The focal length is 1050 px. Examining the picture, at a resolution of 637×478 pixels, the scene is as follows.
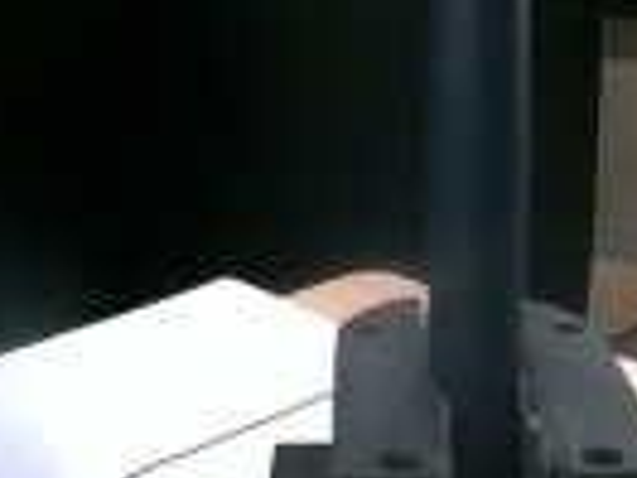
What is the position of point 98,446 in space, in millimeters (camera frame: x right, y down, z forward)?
(-89, 85, 427)

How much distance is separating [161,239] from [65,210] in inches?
4.09

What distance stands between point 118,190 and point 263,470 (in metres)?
0.823

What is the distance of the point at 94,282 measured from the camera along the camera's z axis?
39.56 inches

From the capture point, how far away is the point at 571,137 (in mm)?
1306

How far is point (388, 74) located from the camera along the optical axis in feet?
3.703

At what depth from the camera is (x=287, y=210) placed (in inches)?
43.63

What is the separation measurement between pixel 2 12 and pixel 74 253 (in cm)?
22.0

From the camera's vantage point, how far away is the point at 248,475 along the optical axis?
0.714 feet

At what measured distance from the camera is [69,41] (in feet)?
3.196

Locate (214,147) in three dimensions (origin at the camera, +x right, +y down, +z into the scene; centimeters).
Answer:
(-10.2, -9.0, 107.1)

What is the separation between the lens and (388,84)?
112.4 cm

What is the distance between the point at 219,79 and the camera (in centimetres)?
107.2

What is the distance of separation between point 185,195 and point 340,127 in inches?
7.28

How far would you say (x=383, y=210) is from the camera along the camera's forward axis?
3.713 feet

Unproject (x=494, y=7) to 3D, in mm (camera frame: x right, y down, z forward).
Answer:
(12, -15, 71)

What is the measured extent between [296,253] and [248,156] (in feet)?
0.369

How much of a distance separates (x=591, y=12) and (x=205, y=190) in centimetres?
50.7
